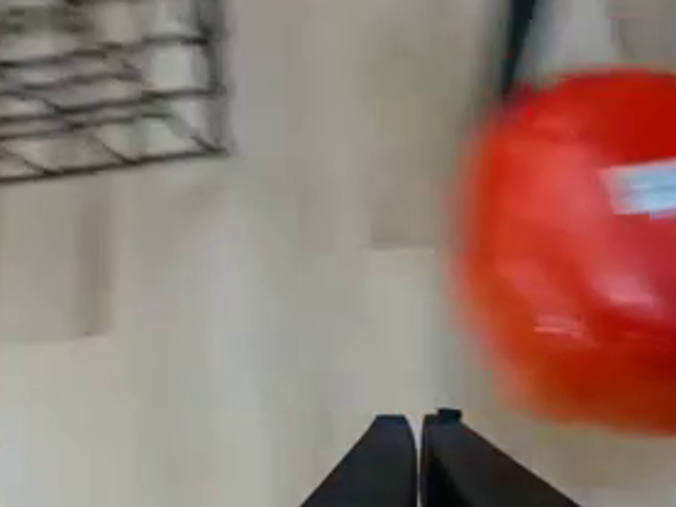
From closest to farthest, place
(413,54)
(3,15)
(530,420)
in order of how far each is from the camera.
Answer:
(530,420)
(413,54)
(3,15)

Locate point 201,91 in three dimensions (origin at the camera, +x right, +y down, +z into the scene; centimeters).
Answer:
(-4.8, -5.7, 28.5)

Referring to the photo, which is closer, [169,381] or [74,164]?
[169,381]

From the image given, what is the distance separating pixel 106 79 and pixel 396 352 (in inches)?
6.01

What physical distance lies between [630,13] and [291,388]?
17.0 cm

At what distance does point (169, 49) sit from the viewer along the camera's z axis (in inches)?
11.72

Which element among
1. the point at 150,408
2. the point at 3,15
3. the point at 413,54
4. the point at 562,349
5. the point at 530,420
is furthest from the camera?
the point at 3,15

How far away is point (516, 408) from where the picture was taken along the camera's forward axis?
0.728ft

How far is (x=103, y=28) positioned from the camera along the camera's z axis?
0.309 metres

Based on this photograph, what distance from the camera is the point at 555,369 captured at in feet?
0.469

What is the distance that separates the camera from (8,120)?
29.6 cm

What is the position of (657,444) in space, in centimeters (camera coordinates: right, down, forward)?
(8.7, 5.2, 21.1)

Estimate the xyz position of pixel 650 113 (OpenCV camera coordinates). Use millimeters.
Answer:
(59, -26, 151)

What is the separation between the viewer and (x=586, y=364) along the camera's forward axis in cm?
13.9

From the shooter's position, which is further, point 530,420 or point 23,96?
point 23,96

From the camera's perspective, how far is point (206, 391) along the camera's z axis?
23.9 cm

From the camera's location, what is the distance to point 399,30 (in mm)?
285

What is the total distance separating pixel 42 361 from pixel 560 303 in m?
0.177

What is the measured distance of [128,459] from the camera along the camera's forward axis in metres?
0.234

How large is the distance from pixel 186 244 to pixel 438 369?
0.304ft

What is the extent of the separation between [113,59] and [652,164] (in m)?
0.218

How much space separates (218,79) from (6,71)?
0.087 metres

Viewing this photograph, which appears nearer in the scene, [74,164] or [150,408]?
[150,408]
